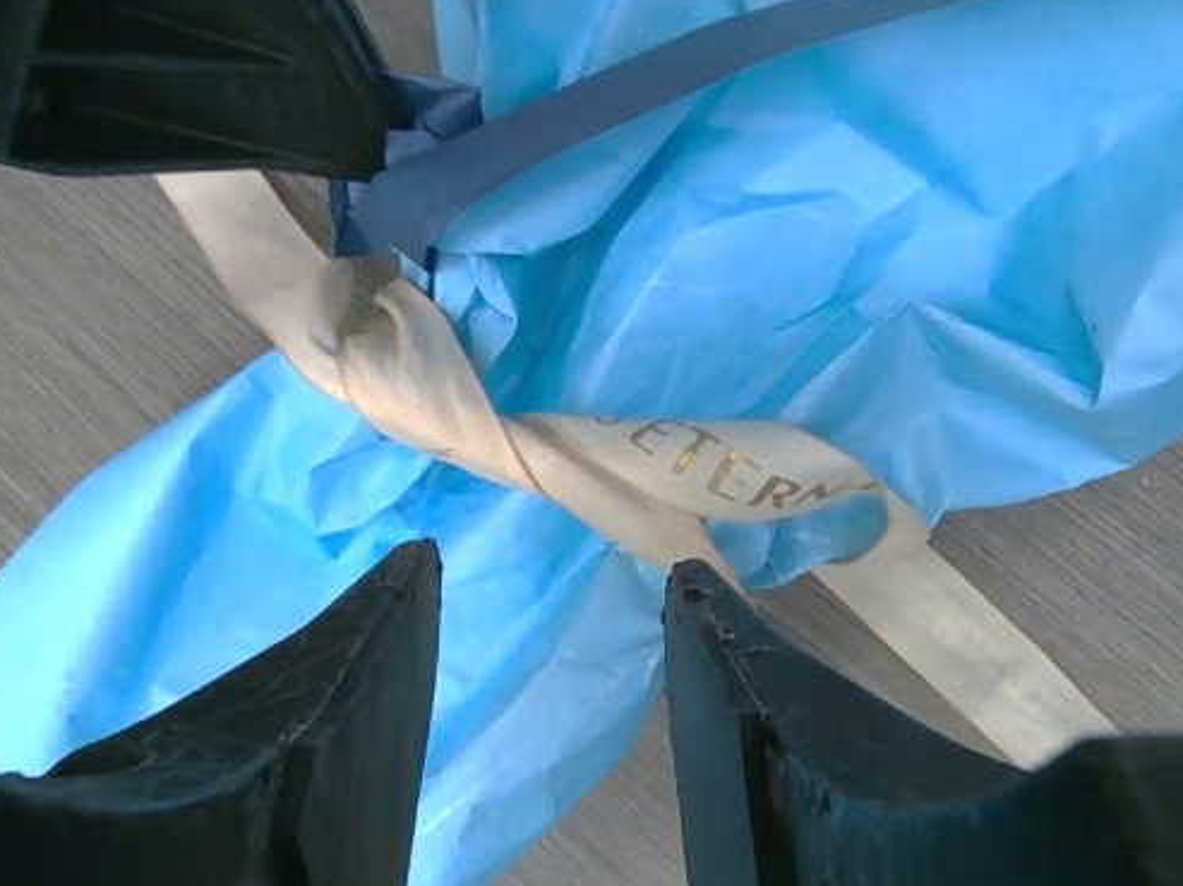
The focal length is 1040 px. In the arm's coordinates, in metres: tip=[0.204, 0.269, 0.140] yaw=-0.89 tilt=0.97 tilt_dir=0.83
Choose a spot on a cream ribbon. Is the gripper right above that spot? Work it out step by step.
Cream ribbon: pixel (649, 476)
Where the gripper would land: (611, 562)
Offset right in the picture ≈ 0.010 m
Offset up in the picture ≈ 0.015 m
Picture right, in the arm's axes = (cos(yaw), sin(yaw)) = (cos(-0.89), sin(-0.89)) = (0.629, -0.777)
Picture up, in the arm's axes = (-sin(yaw), cos(yaw)) = (0.777, 0.629)
Move = offset right × picture right + offset up × picture up = 0.010 × (0.629, -0.777) + 0.015 × (0.777, 0.629) = (0.018, 0.002) m
Target = tip + move = (0.204, 0.269) + (0.018, 0.002) = (0.222, 0.271) m
Length of the move = √(0.018² + 0.002²) = 0.018 m
Lined up (within 0.02 m)? 0.018 < 0.02, so yes
